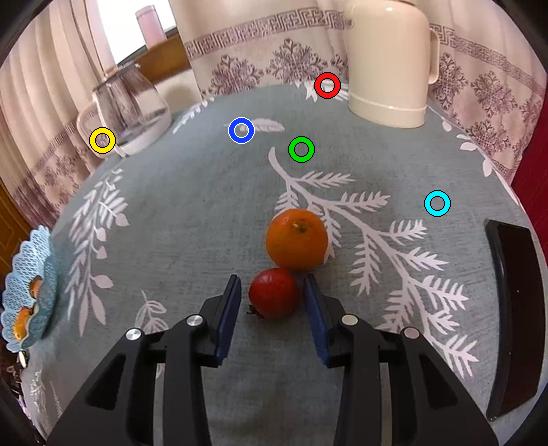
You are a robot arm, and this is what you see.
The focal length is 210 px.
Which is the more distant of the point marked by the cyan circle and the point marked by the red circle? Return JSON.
{"answer": "point marked by the red circle"}
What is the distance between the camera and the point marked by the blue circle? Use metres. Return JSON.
{"answer_m": 0.274}
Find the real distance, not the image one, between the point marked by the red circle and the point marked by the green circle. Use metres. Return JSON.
{"answer_m": 0.236}
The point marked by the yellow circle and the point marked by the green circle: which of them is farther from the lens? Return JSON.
{"answer": "point marked by the yellow circle"}
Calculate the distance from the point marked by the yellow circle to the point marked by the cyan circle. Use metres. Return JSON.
{"answer_m": 0.559}
